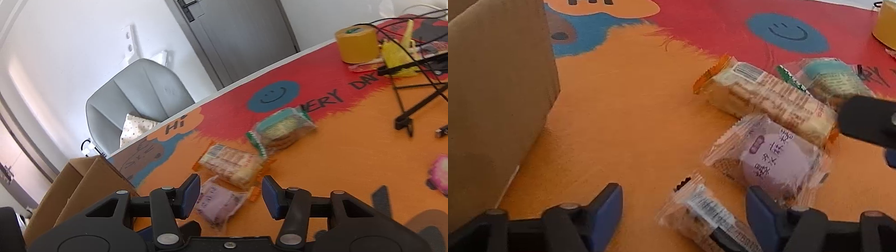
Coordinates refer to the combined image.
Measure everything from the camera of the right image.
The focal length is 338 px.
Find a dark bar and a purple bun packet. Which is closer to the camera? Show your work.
Dark bar: at (713, 229), depth ~ 13.7 cm
Purple bun packet: at (770, 159), depth ~ 17.4 cm
Depths: 13.7 < 17.4
Closer to the camera: dark bar
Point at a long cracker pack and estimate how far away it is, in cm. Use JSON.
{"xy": [763, 98], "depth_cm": 21.1}
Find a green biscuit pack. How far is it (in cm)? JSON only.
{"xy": [826, 77], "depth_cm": 24.7}
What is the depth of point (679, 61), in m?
0.272
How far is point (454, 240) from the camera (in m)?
0.071
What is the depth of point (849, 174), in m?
0.203
